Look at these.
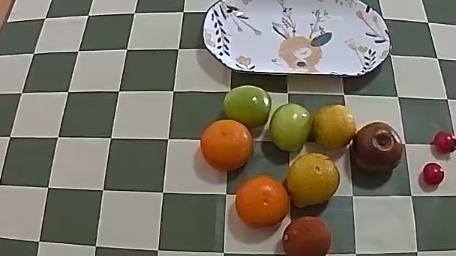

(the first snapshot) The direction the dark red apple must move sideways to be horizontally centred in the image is left.
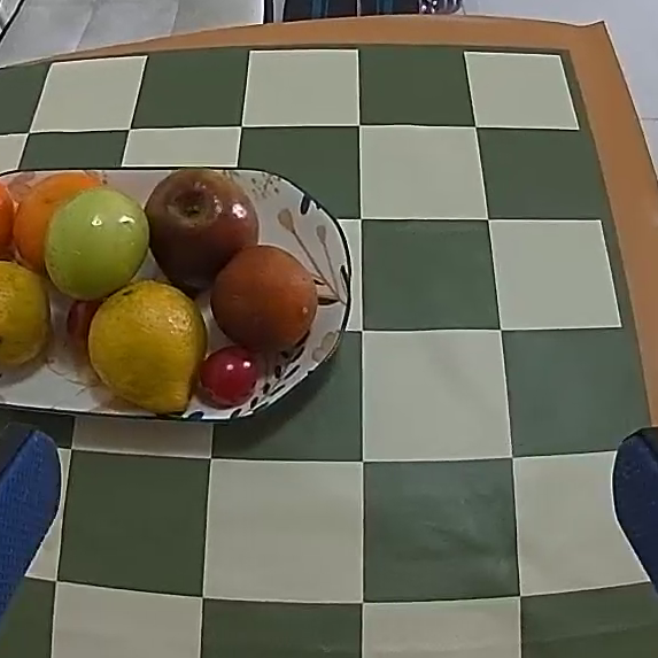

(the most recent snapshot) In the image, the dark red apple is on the left.
